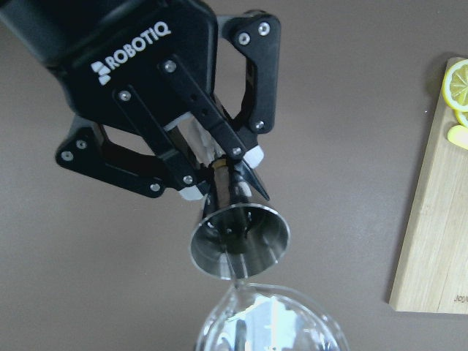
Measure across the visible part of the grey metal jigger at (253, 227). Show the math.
Physical span ≈ 4.3 cm
Edge pixels: (203, 213), (289, 238)
Span in pixels = √((289 - 203)² + (238 - 213)²) = 90 px
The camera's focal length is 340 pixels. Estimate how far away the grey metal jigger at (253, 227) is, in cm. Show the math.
Depth = focal length × physical span / span in pixels = 340 × 4.3 / 90 = 16.2 cm
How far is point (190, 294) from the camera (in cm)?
42.5
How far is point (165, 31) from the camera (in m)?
0.155
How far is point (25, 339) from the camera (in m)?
0.408
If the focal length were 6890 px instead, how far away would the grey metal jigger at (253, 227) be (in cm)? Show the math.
Depth = focal length × physical span / span in pixels = 6890 × 4.3 / 90 = 329.2 cm
